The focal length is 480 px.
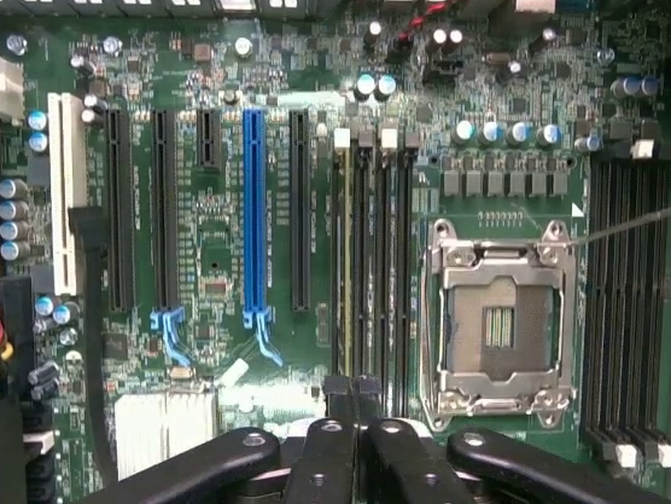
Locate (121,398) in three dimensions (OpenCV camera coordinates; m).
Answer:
(-0.099, 0.068, 0.218)

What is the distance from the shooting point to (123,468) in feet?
0.71

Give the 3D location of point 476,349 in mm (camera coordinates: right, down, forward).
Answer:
(68, 47, 230)

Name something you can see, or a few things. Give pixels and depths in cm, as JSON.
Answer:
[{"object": "empty CPU socket", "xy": [500, 319], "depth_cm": 23.0}, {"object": "ram", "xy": [343, 254], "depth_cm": 22.4}]

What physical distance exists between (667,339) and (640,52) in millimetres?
142

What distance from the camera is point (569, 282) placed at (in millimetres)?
231

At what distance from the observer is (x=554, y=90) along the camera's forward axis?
226 millimetres

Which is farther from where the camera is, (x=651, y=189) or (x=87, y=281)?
(x=651, y=189)

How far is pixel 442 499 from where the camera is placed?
79mm

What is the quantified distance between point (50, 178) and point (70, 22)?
71 mm

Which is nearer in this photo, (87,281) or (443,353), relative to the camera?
(87,281)

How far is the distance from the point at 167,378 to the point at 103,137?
0.12m

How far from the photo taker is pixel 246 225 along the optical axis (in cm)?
21.4

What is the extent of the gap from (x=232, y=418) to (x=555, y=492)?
0.563 feet

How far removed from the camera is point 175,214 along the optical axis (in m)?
0.22

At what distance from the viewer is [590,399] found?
234 millimetres

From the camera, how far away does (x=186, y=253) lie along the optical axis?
0.724ft
